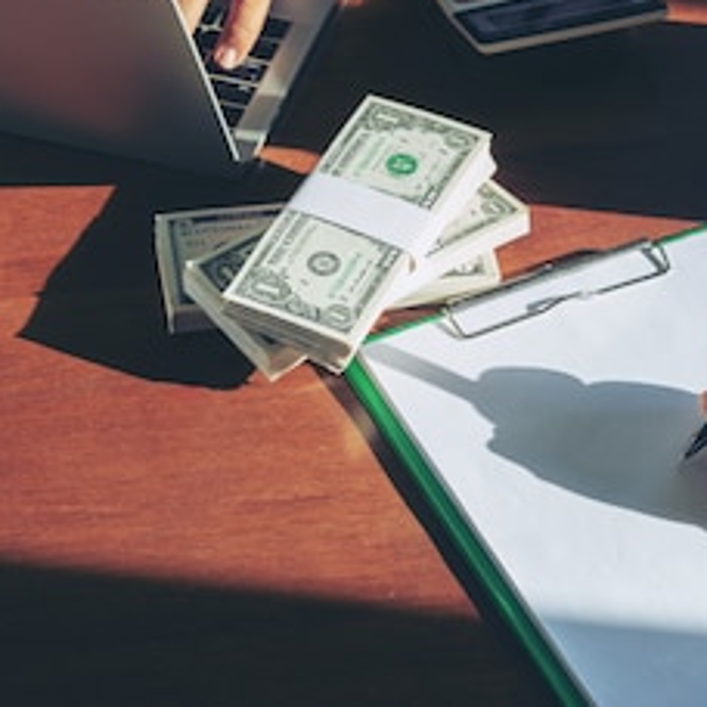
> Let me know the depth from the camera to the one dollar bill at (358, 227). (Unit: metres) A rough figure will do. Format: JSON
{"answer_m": 1.3}
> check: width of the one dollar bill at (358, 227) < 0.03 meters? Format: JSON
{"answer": false}
